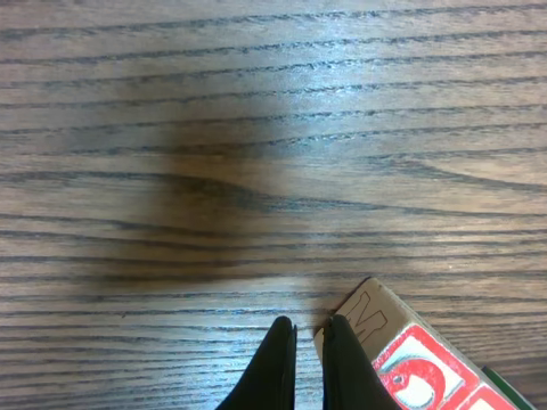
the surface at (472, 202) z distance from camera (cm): 11.6
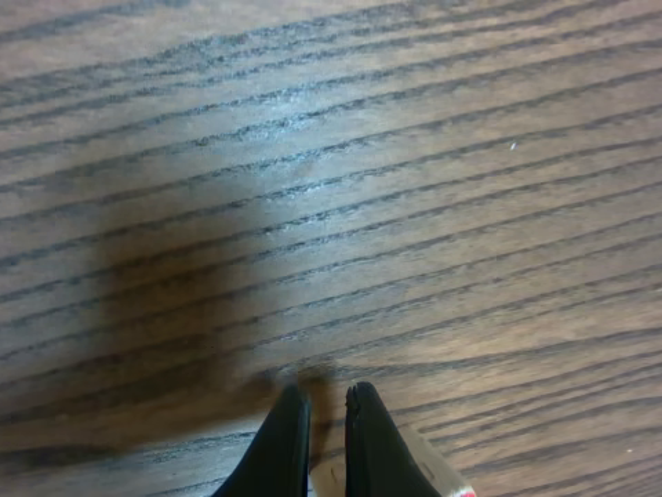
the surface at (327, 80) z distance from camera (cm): 10.9
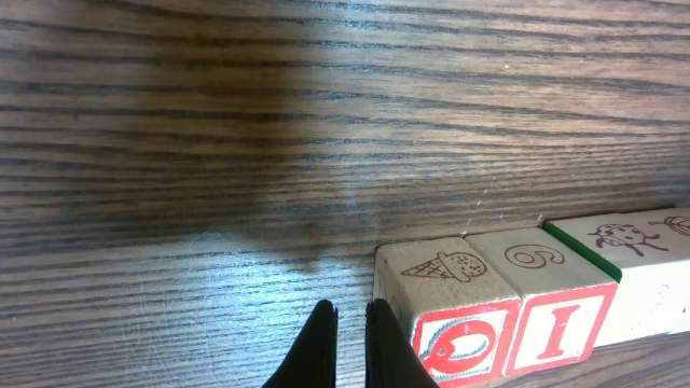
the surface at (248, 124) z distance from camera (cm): 8.5
